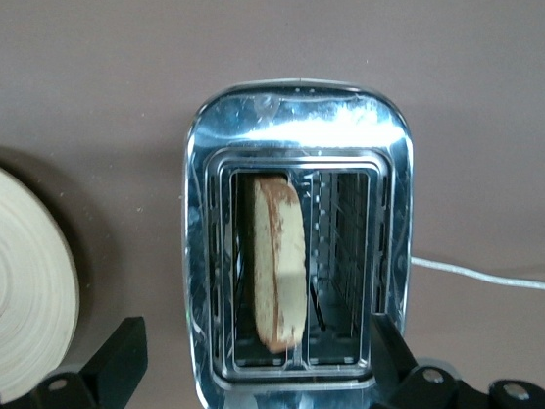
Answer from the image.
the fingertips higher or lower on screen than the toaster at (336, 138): lower
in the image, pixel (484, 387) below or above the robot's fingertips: below
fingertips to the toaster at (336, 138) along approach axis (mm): 85
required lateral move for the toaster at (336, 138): right
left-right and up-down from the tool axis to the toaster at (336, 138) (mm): 45 right / 79 up
